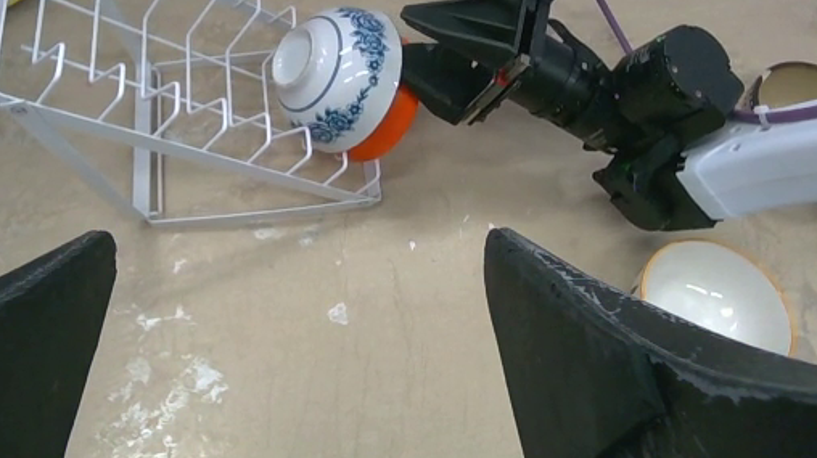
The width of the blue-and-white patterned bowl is 10 cm.
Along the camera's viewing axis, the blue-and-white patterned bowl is 45 cm out.
